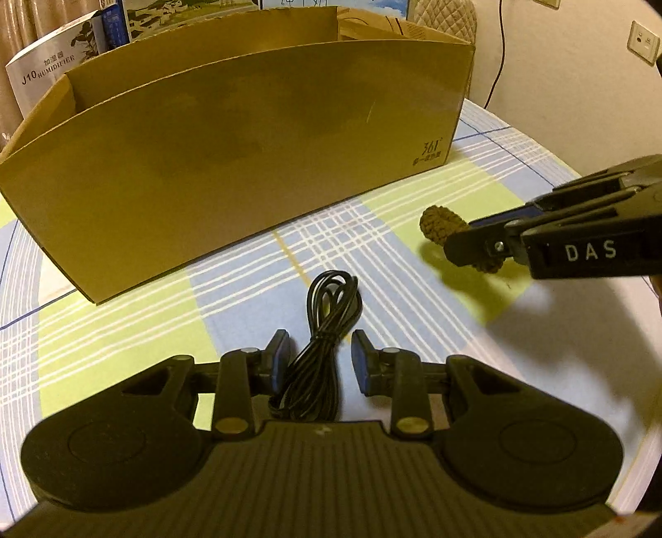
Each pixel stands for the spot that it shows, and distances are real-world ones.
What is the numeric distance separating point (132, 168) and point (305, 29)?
0.294 metres

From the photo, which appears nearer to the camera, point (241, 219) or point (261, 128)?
point (261, 128)

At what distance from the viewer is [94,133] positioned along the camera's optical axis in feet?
0.346

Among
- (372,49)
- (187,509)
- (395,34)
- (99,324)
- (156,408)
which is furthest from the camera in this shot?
(395,34)

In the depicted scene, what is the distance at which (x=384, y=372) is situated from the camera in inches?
4.06

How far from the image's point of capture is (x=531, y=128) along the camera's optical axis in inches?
27.74

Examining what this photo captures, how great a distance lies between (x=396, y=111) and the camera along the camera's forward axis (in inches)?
7.75

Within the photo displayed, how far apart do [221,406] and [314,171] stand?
16.8cm

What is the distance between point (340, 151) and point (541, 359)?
0.643 feet

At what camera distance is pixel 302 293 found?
193 mm

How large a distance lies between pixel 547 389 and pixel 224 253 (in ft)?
0.780

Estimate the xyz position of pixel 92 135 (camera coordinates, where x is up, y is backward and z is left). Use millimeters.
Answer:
(59, -106, 108)

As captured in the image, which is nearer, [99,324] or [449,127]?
[99,324]

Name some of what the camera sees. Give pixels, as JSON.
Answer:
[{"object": "coiled black cable", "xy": [327, 327]}]

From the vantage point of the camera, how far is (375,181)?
0.244 meters

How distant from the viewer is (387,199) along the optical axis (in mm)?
248

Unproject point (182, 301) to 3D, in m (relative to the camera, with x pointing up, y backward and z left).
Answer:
(-0.026, -0.187, 0.092)

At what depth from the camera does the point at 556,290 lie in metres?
0.191
